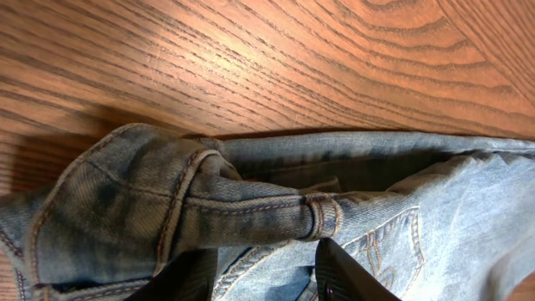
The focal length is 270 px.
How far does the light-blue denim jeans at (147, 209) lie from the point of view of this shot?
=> 3.9 inches from the camera.
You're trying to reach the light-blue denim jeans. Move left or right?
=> Left, that's it.
